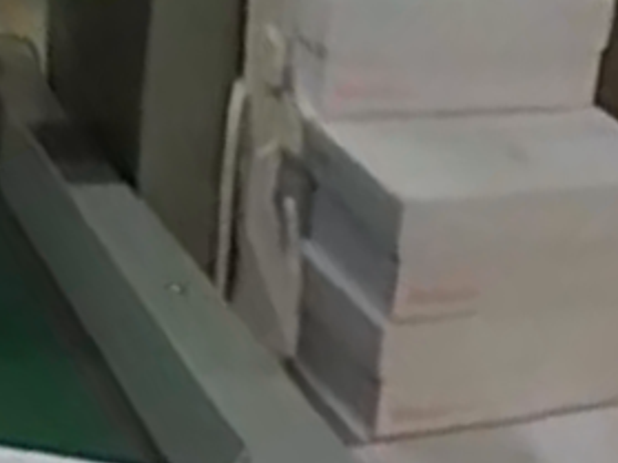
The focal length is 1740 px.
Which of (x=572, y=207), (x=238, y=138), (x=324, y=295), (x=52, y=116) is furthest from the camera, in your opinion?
(x=324, y=295)

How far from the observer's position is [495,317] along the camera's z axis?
1.577m

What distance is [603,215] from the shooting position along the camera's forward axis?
5.163 ft

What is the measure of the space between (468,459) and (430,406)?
6.1cm

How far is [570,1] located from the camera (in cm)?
172.9

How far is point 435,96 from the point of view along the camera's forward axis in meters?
1.717

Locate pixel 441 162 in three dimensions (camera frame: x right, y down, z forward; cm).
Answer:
(12.9, -6.7, 169.4)

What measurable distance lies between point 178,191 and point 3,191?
0.181 metres

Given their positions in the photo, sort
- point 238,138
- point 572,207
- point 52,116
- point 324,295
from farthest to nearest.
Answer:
point 324,295 > point 572,207 > point 52,116 > point 238,138

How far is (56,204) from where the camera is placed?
119.6 cm

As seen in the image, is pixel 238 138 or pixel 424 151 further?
pixel 424 151

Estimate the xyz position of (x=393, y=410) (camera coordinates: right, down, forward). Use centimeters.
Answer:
(7.7, 16.4, 158.2)

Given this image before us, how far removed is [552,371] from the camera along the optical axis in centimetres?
162.2

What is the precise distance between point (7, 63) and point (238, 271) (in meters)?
0.342

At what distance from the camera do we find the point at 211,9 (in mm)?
1281

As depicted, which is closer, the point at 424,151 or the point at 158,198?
the point at 158,198

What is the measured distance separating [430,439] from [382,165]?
0.282 metres

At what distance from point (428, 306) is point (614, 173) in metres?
0.220

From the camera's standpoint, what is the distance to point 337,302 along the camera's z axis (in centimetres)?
177.4

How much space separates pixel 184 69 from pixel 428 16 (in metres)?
0.450

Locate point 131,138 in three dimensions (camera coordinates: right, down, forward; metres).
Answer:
(-0.136, -0.071, 1.356)

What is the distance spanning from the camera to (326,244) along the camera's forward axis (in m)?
1.748
